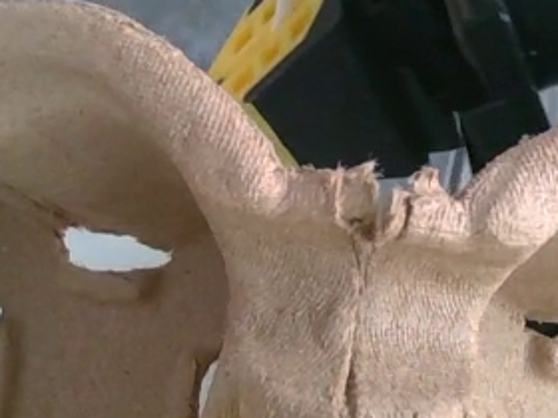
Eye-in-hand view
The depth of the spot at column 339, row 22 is 0.193 metres.
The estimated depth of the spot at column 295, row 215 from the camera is 0.073 metres.
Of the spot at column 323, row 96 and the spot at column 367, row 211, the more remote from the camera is the spot at column 323, row 96.
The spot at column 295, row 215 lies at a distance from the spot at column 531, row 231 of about 0.022 metres.
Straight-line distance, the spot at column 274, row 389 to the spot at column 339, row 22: 0.134 metres.
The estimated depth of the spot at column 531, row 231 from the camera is 0.072 metres.
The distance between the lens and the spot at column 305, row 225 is 0.073 metres.
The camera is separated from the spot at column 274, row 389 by 0.075 metres.
